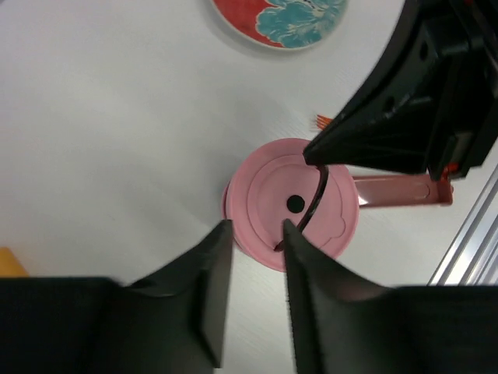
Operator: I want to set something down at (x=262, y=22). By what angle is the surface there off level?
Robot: 9°.
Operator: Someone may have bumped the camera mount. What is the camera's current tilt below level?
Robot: 79°.
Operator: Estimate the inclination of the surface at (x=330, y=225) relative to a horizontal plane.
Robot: 2°.
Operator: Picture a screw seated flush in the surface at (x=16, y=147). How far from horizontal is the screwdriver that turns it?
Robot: 90°.
